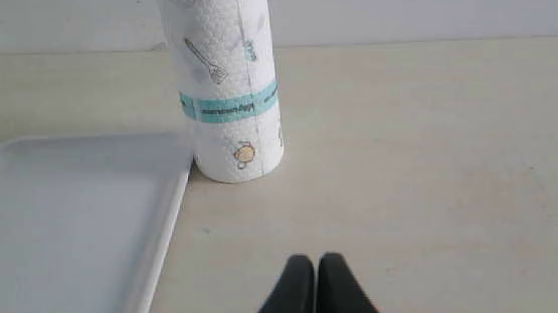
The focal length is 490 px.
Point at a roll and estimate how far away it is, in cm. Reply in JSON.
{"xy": [223, 58], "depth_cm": 36.4}
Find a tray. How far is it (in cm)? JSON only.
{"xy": [70, 259], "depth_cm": 35.8}
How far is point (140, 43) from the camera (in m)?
0.659
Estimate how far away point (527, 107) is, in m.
0.502
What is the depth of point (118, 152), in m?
0.465
